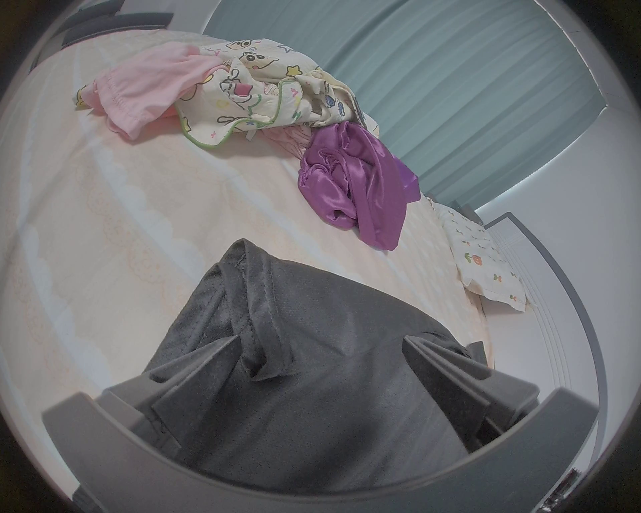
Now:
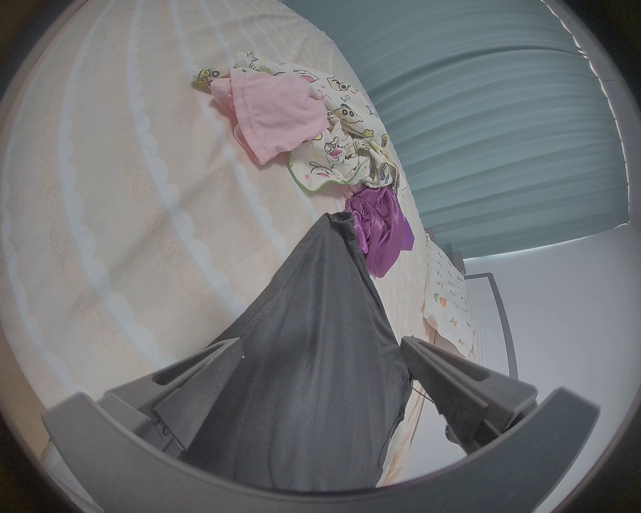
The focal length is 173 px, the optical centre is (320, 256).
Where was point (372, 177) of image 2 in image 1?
[318, 113]
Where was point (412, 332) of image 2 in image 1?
[459, 309]
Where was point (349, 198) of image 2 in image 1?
[302, 156]
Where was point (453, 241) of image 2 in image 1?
[456, 197]
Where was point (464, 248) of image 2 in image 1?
[470, 200]
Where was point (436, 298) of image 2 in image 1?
[468, 258]
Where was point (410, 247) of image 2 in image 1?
[416, 197]
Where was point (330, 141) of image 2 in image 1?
[226, 76]
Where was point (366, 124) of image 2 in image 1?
[285, 61]
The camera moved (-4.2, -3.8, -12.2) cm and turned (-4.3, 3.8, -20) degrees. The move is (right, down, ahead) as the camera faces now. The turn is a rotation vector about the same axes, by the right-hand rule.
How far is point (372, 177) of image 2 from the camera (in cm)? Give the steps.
Match in image 1: (318, 113)
Lens distortion: too large to triangulate
Depth by eye ≈ 28.0 cm
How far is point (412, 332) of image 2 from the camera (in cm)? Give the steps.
Match in image 1: (459, 309)
Lens distortion: too large to triangulate
Depth by eye ≈ 52.5 cm
